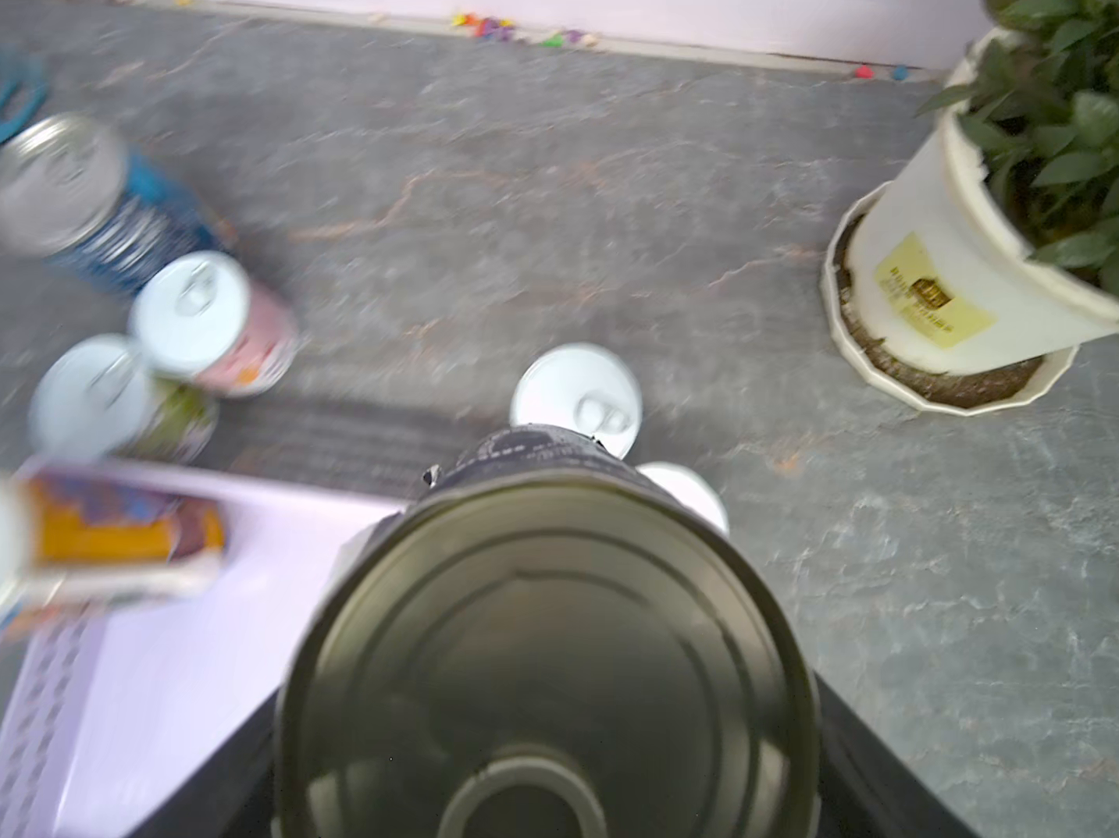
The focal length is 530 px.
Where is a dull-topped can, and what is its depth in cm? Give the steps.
Position in the image: (85, 208)
Endpoints: (58, 265), (145, 160)
Size in the image = √((145 - 58)² + (265 - 160)²) = 136 px
Actual size ≈ 7.6 cm
Depth = focal length × actual size / size in the image = 530 × 7.6 / 136 = 29.6 cm
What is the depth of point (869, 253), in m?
0.341
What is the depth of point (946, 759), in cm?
31.4
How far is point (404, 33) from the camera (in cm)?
45.5
